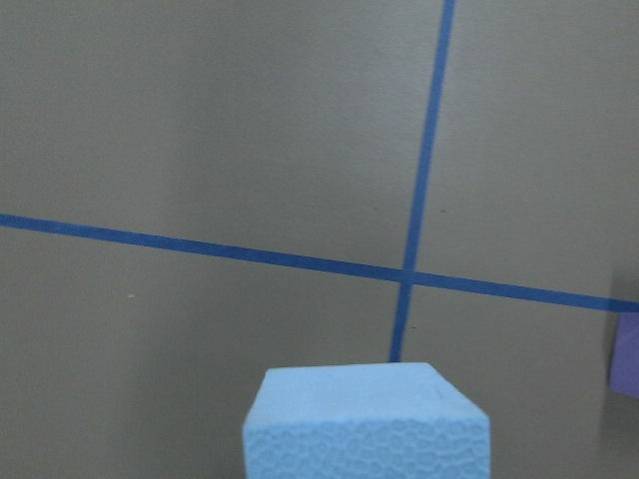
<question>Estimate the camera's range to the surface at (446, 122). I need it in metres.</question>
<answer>0.393 metres.</answer>
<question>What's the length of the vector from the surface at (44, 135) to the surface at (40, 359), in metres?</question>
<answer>0.187 metres.</answer>
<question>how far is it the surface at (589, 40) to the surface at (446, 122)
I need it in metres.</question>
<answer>0.150 metres.</answer>
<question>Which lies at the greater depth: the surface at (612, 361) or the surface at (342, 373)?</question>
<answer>The surface at (612, 361).</answer>
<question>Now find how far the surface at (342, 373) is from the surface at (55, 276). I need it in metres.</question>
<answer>0.313 metres.</answer>
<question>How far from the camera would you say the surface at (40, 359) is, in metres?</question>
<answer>0.363 metres.</answer>
